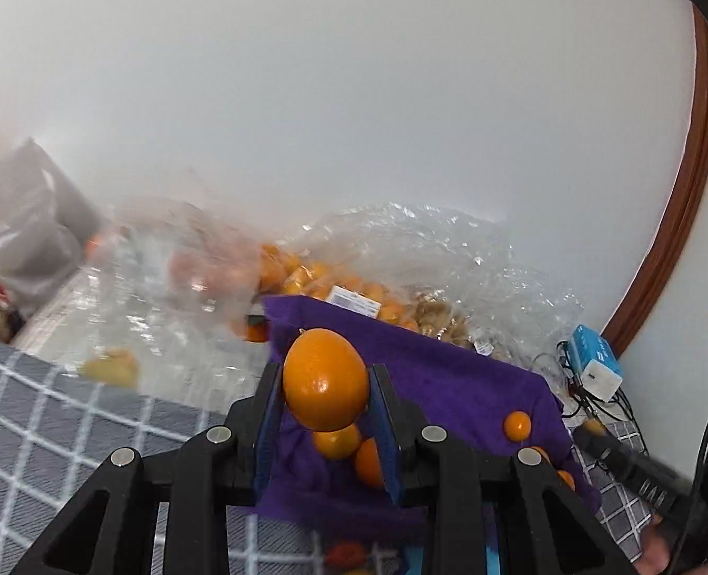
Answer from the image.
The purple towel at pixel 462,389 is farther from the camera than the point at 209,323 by 3 in.
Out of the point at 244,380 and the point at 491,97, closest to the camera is the point at 244,380.
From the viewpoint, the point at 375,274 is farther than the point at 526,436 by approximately 5 in.
